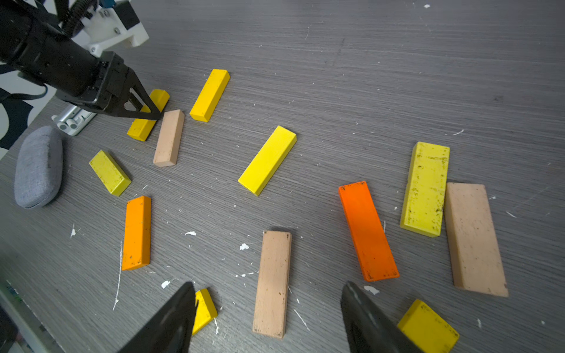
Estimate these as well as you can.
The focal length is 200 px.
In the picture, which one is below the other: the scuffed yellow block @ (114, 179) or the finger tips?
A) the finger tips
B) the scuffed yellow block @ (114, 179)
A)

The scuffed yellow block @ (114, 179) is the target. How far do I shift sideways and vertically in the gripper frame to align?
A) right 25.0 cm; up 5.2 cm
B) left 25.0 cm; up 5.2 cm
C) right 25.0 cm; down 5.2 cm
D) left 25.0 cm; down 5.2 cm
D)

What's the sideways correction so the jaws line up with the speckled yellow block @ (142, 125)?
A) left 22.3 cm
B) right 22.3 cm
A)

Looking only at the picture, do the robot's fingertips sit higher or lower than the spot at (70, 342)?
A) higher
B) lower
A)

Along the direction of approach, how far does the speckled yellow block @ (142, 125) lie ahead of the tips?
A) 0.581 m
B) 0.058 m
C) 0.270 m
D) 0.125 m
C)

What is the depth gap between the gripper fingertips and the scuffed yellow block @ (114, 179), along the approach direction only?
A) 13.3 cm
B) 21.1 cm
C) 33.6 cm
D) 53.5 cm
B)

